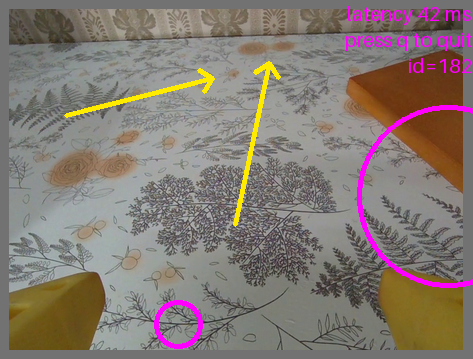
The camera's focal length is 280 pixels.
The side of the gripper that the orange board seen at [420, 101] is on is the right.
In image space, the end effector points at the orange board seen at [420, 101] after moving up.
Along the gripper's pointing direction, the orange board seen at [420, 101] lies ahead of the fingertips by seven inches.
